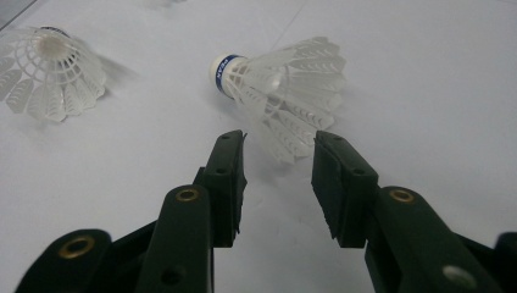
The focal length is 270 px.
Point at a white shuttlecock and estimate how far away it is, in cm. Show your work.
Pixel: (53, 76)
Opposite edges: (53, 28), (53, 120)
Apparent size = 120 − 28 = 92 px
True size ≈ 7.0 cm
Distance from the camera = focal length × true size ÷ apparent size = 270 × 7.0 ÷ 92 = 20.5 cm
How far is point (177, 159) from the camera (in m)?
0.165
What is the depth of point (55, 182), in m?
0.170
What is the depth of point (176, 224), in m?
0.061
